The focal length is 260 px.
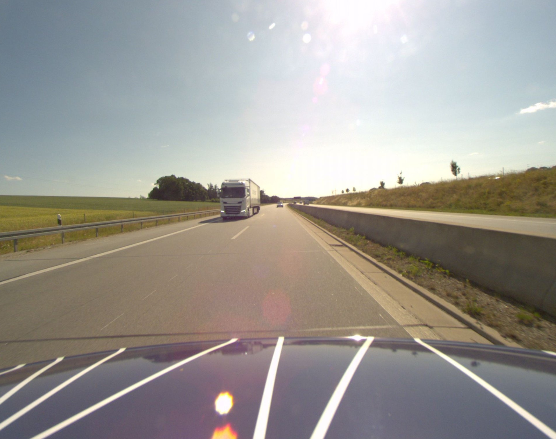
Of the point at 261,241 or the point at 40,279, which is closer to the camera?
the point at 40,279

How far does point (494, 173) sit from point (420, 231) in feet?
105

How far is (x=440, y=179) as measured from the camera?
38.2 m

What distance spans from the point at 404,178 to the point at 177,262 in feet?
212

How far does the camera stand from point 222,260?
310 inches

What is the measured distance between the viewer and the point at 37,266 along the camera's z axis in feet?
25.9

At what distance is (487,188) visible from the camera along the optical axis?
26.8 metres

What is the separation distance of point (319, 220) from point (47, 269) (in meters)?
15.8

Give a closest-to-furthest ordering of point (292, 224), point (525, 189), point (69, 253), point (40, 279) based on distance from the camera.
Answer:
point (40, 279) → point (69, 253) → point (292, 224) → point (525, 189)

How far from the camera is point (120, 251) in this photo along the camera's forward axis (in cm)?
990

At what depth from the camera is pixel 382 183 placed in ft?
242

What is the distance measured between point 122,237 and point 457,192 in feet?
112

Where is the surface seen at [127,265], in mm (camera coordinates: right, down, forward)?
(-4232, 1290, 7592)

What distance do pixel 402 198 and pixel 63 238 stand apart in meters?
43.1

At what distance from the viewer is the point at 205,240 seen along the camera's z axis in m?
12.0

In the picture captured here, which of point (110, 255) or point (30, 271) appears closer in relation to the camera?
point (30, 271)

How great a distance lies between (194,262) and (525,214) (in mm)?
20195

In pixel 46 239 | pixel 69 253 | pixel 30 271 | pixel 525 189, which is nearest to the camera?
pixel 30 271

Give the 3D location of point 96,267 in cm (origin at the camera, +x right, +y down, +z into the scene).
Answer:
(-503, 132, 751)

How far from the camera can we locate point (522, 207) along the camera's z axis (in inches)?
798

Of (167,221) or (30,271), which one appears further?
(167,221)

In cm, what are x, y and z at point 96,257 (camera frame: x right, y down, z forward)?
(-598, 125, 888)

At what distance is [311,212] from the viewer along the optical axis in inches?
1067
